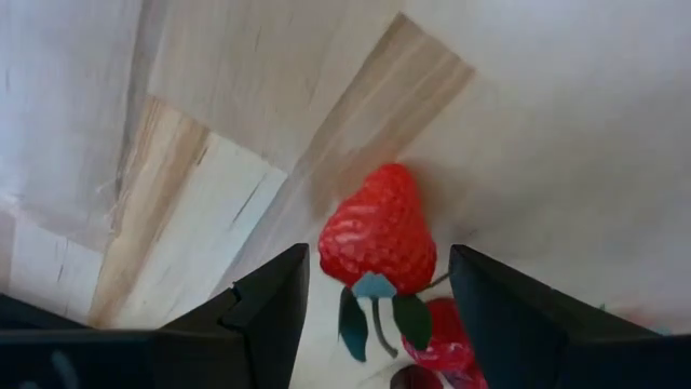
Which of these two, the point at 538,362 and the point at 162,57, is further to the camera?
the point at 162,57

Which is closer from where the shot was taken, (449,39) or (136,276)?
(449,39)

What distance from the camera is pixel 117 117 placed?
0.350 ft

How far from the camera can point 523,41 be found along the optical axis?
0.080 metres

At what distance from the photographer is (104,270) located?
0.515ft

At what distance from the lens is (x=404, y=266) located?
93 millimetres

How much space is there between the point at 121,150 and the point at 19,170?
0.152ft

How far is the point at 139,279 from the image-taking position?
157mm

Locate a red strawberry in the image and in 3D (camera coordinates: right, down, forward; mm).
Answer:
(377, 233), at (8, 9, 92)

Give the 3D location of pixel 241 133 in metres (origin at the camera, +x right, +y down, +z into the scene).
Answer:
(-0.032, -0.019, 0.104)

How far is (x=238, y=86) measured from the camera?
96 millimetres

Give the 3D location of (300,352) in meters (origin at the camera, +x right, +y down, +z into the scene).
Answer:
(-0.024, 0.078, 0.177)

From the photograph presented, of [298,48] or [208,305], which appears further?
[298,48]

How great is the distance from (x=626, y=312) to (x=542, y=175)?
7.5cm

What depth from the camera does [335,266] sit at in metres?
0.099

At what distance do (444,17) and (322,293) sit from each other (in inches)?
4.29

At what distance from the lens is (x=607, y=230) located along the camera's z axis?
10.8cm
